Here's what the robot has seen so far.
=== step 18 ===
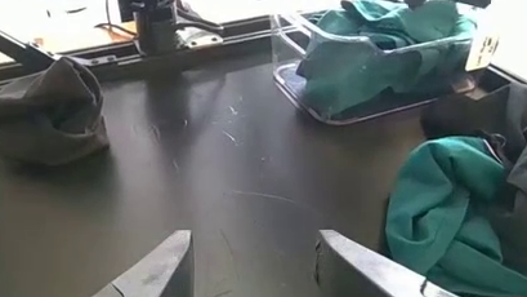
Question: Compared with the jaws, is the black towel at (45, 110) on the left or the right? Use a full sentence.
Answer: To reach the black towel at (45, 110), the hand has to go left.

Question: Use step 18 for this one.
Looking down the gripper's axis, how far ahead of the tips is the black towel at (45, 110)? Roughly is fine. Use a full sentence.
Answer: Along the tool axis, the black towel at (45, 110) sits beyond the tool tip by 289mm.

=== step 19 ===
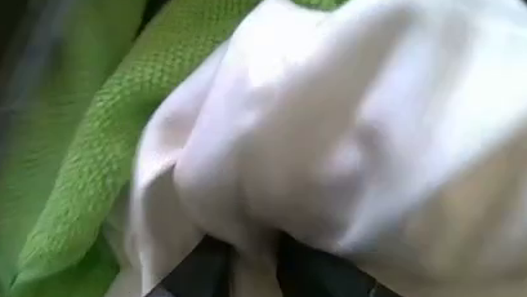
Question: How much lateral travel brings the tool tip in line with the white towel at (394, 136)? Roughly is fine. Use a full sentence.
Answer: The left/right displacement of the white towel at (394, 136) relative to the tool tip is 25mm right.

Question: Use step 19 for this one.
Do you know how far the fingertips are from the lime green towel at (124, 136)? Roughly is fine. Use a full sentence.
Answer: The distance from the fingertips to the lime green towel at (124, 136) is 46mm.

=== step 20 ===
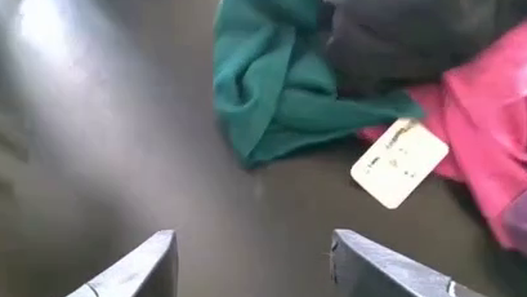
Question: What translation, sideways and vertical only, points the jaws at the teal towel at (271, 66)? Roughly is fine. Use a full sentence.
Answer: The in-plane displacement between the gripper axis and the teal towel at (271, 66) amounts to 21mm right and 27mm up.

